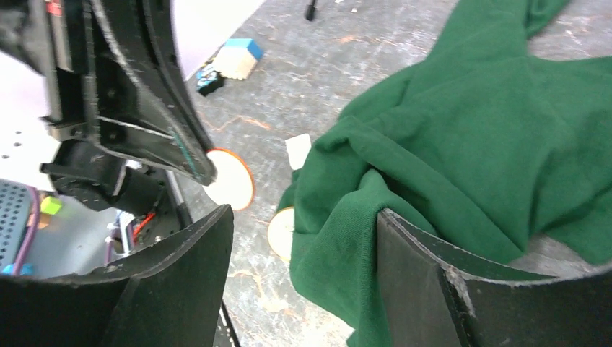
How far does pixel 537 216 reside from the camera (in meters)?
0.222

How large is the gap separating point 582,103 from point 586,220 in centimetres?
8.8

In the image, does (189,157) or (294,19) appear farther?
(294,19)

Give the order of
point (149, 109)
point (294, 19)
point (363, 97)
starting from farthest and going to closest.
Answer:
point (294, 19)
point (363, 97)
point (149, 109)

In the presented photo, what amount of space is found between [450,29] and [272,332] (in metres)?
0.360

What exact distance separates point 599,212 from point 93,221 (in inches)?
27.13

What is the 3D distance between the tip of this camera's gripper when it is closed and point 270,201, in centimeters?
23.6

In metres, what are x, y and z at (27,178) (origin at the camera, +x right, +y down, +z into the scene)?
(-0.327, 0.005, 0.365)

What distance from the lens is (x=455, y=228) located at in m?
0.209

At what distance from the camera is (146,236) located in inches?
18.10

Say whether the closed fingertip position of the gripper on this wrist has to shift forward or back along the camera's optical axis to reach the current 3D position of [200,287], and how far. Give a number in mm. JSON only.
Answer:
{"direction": "back", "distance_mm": 51}

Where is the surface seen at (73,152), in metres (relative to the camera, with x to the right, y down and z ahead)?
(-0.281, -0.026, 0.376)

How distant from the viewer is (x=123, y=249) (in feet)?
1.584

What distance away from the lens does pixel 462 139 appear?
268 mm

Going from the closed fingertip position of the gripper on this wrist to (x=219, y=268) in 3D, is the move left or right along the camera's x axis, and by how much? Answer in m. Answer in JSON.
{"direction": "left", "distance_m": 0.031}

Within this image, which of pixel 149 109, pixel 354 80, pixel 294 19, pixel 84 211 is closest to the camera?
pixel 149 109

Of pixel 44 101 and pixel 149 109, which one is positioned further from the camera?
pixel 44 101

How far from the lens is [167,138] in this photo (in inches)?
7.95

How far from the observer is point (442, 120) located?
0.279m

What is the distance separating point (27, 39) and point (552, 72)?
1.246 feet

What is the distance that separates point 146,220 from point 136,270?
443 millimetres

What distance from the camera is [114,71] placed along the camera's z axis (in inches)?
7.42

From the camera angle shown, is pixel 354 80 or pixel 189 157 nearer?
pixel 189 157

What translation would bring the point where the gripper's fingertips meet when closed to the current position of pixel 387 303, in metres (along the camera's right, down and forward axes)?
(0.032, 0.031, -0.034)

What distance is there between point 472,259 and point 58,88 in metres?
0.224

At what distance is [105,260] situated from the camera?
1.572 feet

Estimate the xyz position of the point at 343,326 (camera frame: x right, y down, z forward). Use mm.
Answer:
(35, 135, 277)
